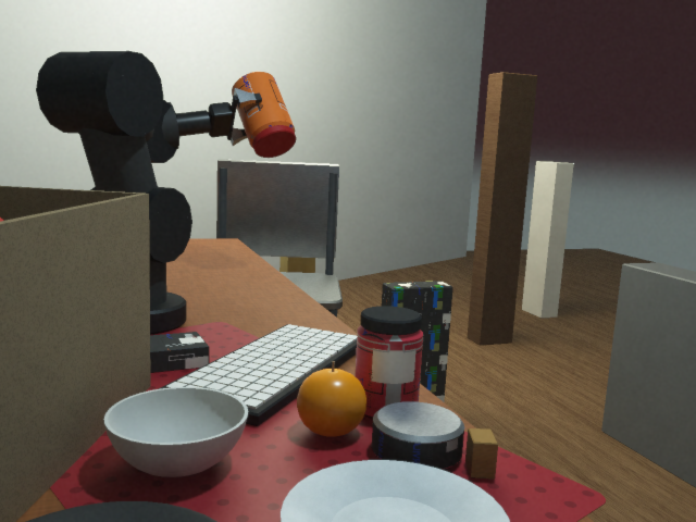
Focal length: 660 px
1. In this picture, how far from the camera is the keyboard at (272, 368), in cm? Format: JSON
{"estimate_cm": 77.7}
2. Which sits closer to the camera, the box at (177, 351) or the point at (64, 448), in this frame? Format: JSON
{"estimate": "point at (64, 448)"}
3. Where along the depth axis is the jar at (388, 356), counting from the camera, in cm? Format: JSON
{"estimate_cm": 66.4}
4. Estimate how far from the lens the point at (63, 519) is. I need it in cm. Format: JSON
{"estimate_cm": 45.8}
